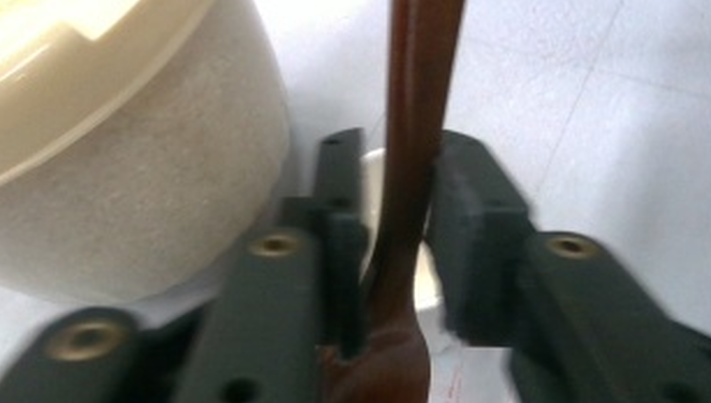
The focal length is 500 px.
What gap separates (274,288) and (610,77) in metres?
0.256

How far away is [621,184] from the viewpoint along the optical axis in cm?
23.5

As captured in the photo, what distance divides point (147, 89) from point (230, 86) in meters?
0.041

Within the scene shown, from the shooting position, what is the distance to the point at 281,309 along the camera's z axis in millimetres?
68

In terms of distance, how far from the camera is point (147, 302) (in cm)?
25.0

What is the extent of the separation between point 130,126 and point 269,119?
77 millimetres

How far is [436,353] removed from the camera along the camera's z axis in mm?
213

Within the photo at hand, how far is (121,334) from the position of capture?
0.067 meters

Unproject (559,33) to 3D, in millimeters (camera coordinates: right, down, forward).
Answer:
(116, -96, 288)

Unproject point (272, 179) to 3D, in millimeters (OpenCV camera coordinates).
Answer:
(-40, -10, 240)

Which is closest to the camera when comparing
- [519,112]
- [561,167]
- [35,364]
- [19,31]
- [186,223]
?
[35,364]

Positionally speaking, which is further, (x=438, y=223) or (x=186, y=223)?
(x=186, y=223)

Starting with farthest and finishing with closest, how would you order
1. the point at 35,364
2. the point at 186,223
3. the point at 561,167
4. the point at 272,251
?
the point at 561,167 > the point at 186,223 > the point at 272,251 > the point at 35,364

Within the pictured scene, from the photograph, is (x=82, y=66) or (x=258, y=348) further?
(x=82, y=66)

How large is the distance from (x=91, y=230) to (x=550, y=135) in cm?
21.1

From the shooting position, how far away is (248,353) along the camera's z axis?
0.060 meters

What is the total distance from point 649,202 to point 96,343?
9.27 inches

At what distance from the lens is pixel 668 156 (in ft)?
0.780

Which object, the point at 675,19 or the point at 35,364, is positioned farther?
the point at 675,19

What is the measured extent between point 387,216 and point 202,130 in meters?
0.104

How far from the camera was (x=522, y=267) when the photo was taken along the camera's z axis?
0.079 metres

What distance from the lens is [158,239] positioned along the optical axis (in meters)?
0.196

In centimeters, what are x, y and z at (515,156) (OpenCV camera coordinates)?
(8.0, -2.3, 25.3)
